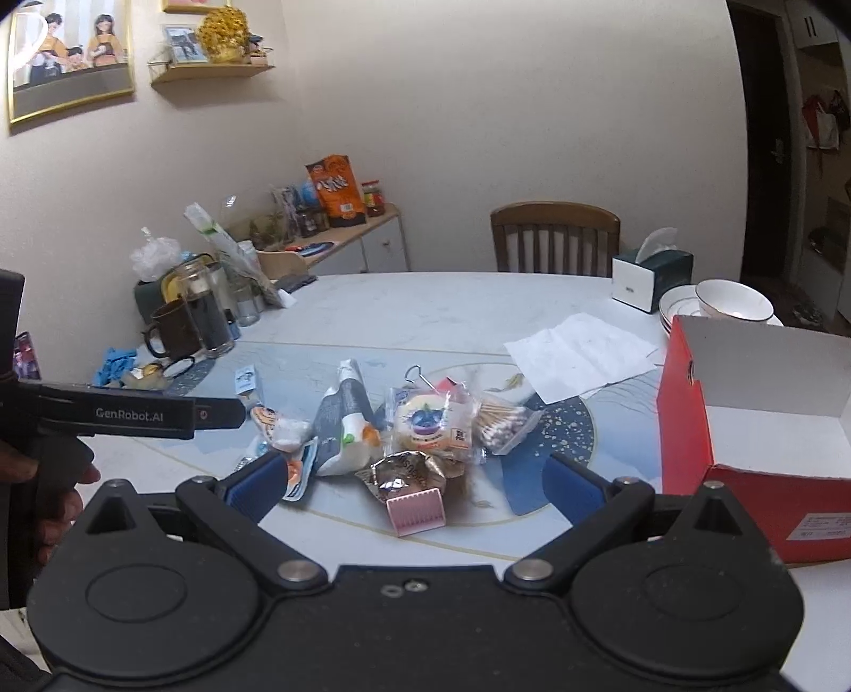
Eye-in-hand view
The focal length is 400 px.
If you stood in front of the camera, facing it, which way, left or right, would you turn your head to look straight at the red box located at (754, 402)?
Left.
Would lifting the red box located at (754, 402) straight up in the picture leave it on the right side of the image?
Yes.
